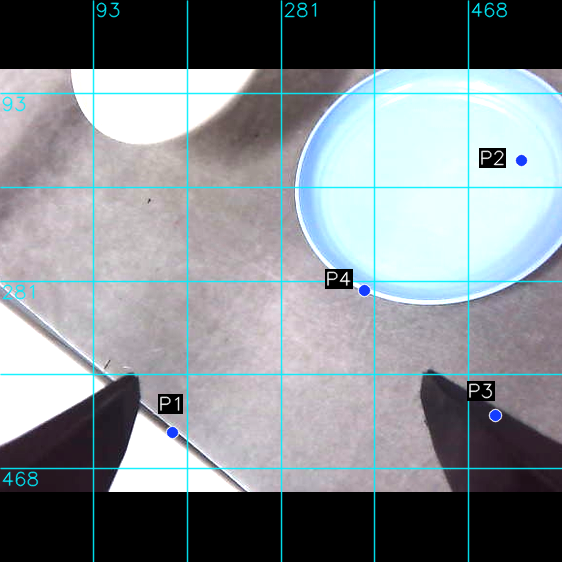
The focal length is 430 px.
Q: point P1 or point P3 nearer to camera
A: Point P3.
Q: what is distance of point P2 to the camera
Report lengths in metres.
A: 0.323 metres.
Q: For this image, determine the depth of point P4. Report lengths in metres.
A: 0.316 metres.
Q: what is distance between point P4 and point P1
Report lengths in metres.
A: 0.189 metres.
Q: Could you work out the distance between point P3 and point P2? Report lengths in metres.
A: 0.288 metres.
